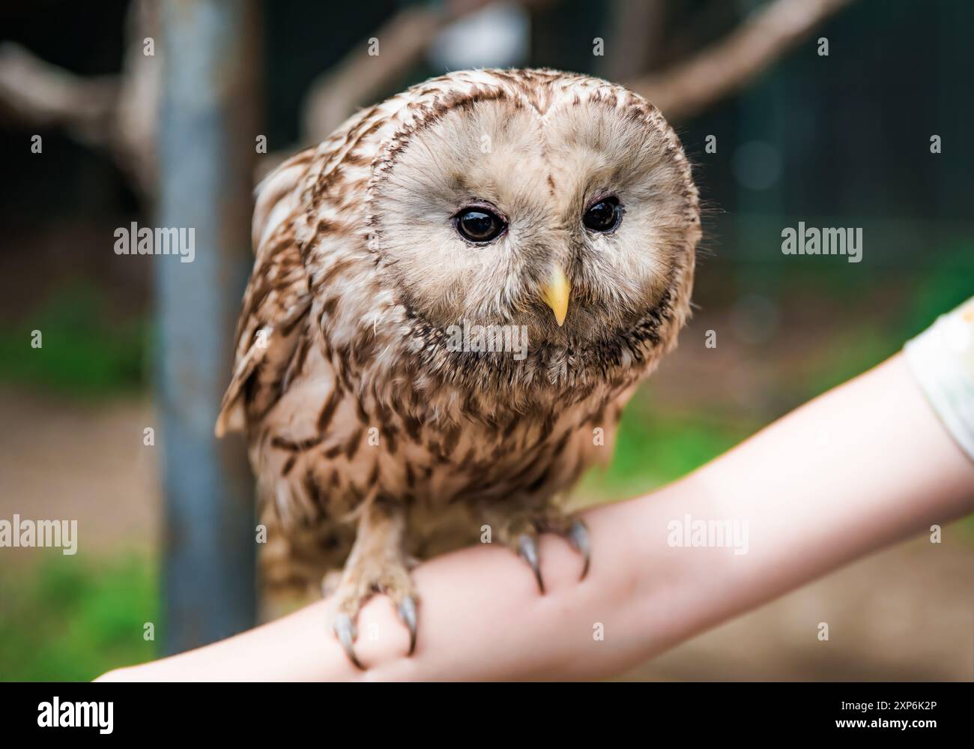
- the owl at (x=455, y=323) width estimate (inches): 7.3
- depth of the owl at (x=455, y=323) (inches): 25.0
